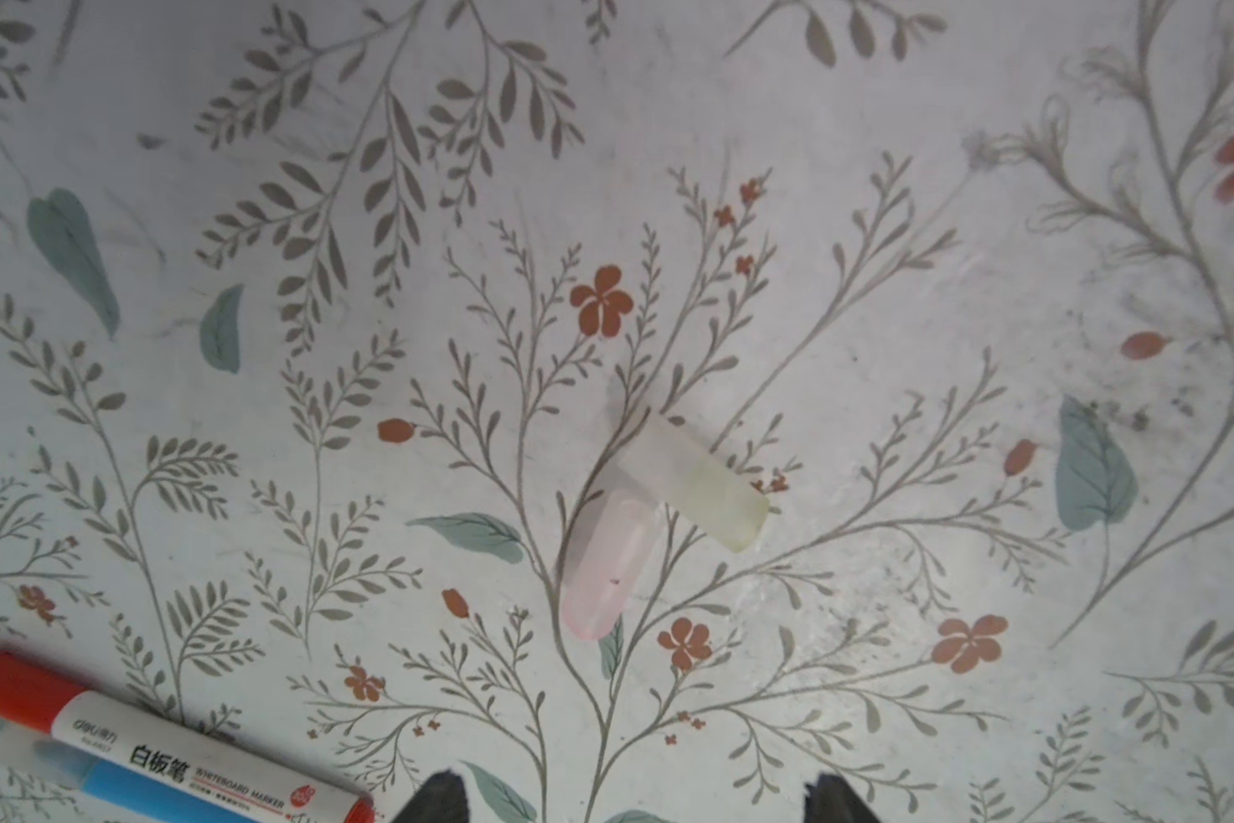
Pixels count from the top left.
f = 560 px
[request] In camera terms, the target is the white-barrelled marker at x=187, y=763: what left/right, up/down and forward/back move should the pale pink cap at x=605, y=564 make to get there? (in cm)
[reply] left by 14.2 centimeters, down by 6.7 centimeters and forward by 4.0 centimeters
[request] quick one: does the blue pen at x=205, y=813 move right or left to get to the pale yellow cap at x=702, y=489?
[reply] right
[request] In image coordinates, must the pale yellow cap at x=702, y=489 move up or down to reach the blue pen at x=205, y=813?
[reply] down
